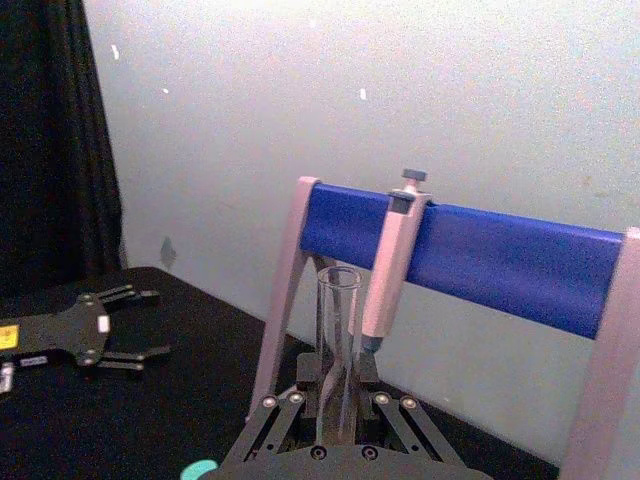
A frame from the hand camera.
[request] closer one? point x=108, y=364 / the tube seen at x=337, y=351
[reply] tube seen at x=337, y=351
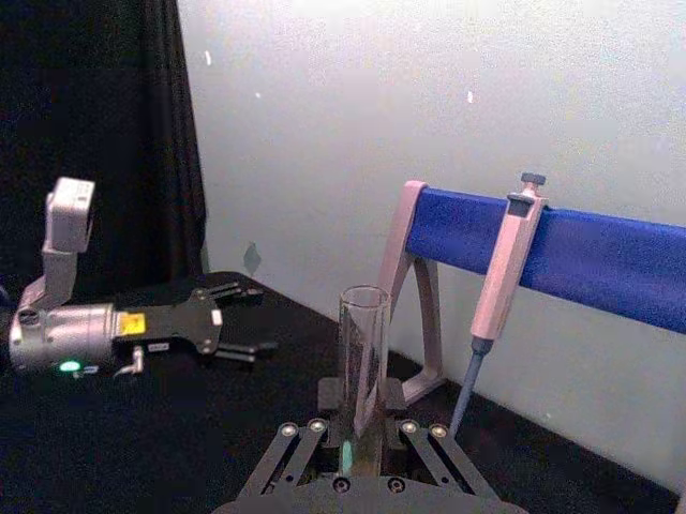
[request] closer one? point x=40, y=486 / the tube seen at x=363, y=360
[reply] tube seen at x=363, y=360
